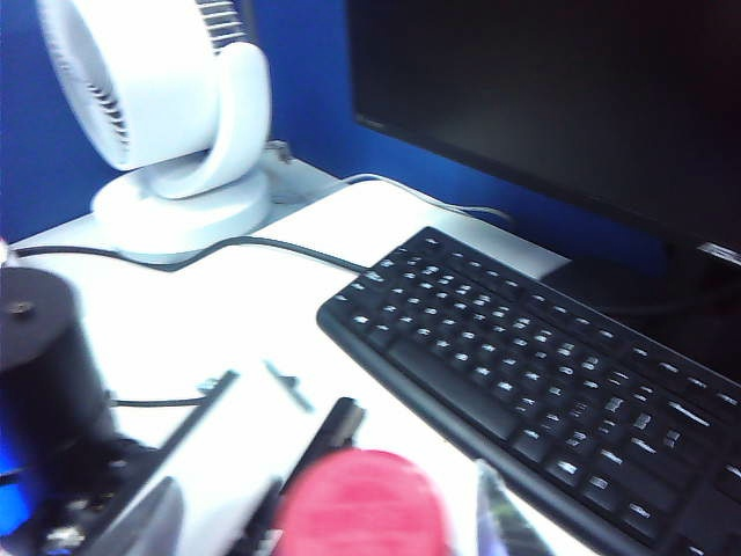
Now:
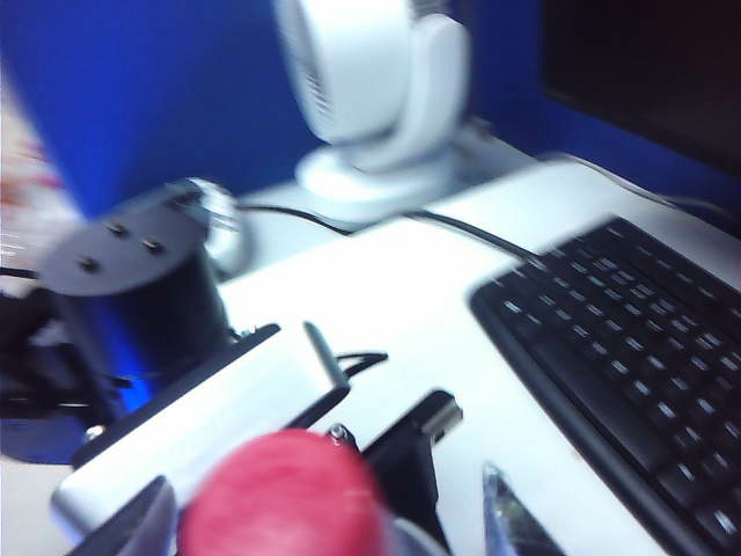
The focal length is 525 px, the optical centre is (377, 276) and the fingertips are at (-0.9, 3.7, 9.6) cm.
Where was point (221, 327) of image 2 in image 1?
[105, 399]
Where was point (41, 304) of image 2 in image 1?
out of view
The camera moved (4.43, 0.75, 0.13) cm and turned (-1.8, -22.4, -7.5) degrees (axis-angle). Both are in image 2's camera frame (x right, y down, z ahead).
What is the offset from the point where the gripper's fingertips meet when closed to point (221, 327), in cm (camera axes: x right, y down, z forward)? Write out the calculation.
Same point in image 1: (105, 399)
Lens distortion: small
Without the rotation = (105, 399) rotated by (1.8, 22.4, 7.5) degrees = (321, 349)
Shift in x = 321 - 221 = 100 px
Pixels from centre = 321 - 377 = -56 px
Depth = (focal length · move right - pixels from centre · move ahead) / shift = (525 · 4.43 - (-56) · 0.13) / 100 = (2325.75 - (-7.28)) / 100 = 2333.03 / 100 = 23.3 cm
Right of the camera = (x - centre x) · depth / focal length = (221 - 377) · 23.3 / 525 = -6.9 cm
Down from the camera = (y - centre y) · depth / focal length = (327 - 276) · 23.3 / 525 = 2.3 cm
From the fingertips = (right, down, depth) - fingertips = (-6.9, 2.3, 23.3) - (-0.9, 3.7, 9.6) = (-6.0, -1.4, 13.7) cm
Between the fingers? no
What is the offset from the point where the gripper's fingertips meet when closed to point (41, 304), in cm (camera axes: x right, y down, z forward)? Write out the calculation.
Same point in image 1: out of view, so can't triangulate
Depth ≈ 25.2 cm
Right of the camera = (x - centre x) · depth / focal length = (41 - 377) · 25.2 / 525 = -16.1 cm
Down from the camera = (y - centre y) · depth / focal length = (304 - 276) · 25.2 / 525 = 1.3 cm
From the fingertips = (right, down, depth) - fingertips = (-16.1, 1.3, 25.2) - (-0.9, 3.7, 9.6) = (-15.2, -2.4, 15.6) cm
Between the fingers? no
